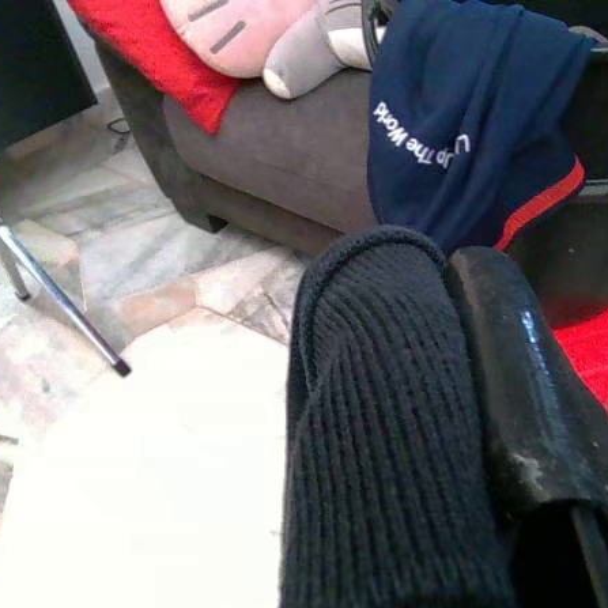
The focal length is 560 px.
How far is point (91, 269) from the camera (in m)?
1.35
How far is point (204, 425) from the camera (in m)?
1.01
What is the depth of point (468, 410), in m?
0.06
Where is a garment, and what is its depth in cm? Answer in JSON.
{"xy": [474, 78], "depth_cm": 33.2}
